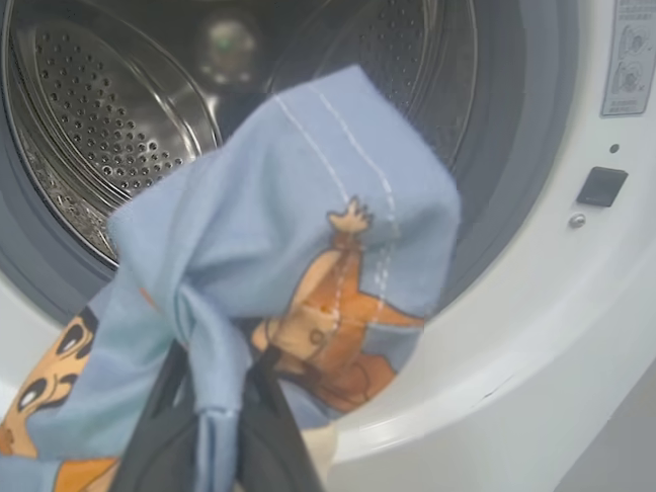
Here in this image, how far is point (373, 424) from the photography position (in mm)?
380

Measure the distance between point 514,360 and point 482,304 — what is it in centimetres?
5.0

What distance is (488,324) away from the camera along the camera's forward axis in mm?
360

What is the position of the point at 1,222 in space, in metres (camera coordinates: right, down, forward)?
(-0.183, -0.014, 0.250)

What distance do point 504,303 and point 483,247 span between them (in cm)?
5.1

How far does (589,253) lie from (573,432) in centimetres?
16.0

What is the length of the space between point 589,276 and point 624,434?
0.646 meters

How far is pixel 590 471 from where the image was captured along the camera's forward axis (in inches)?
30.11

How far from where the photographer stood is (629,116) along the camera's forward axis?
299 mm

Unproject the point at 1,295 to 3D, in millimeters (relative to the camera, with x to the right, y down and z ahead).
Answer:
(-197, 30, 269)

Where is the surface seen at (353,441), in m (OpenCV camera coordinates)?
(0.018, 0.147, 0.380)

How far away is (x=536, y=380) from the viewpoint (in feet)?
1.219

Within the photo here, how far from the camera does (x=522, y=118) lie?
0.288 m

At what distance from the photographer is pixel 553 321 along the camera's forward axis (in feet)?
1.175

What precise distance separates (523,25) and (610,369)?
24.9cm

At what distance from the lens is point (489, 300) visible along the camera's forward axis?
351mm

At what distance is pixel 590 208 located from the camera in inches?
12.82

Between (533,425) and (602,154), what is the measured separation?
0.207 m
